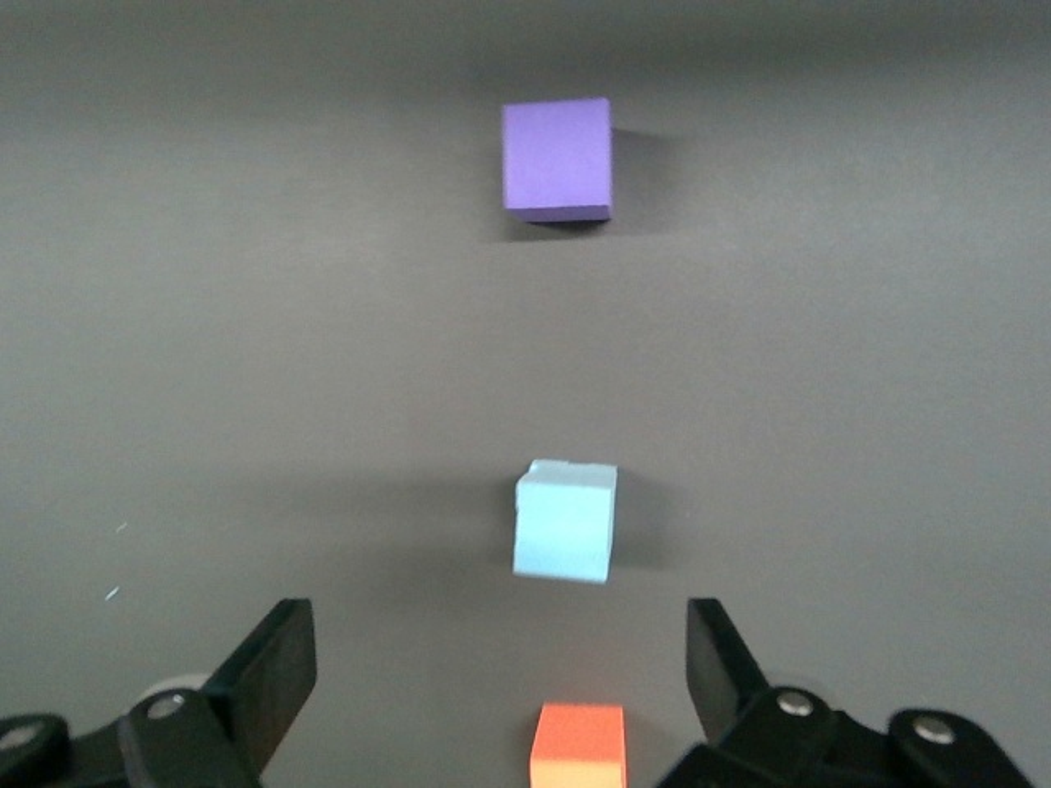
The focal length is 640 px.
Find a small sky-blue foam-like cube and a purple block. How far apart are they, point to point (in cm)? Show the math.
Small sky-blue foam-like cube: at (564, 499), depth ≈ 38.3 cm
Purple block: at (555, 140), depth ≈ 37.2 cm
Offset across the image ≈ 21.3 cm
Depth offset = 38.3 − 37.2 = 1.1 cm
Distance = √(offset across the image² + depth offset²) = √(21.3² + 1.1²) = 21.3 cm
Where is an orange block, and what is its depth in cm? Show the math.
Position in the image: (578, 746)
Edges: (534, 745), (624, 745)
Size in pixels = 624 − 534 = 90 px
True size ≈ 6.2 cm
Distance from the camera = focal length × true size ÷ size in pixels = 640 × 6.2 ÷ 90 = 44.1 cm
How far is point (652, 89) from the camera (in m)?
0.41
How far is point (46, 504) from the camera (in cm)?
52.9
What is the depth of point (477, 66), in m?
0.43
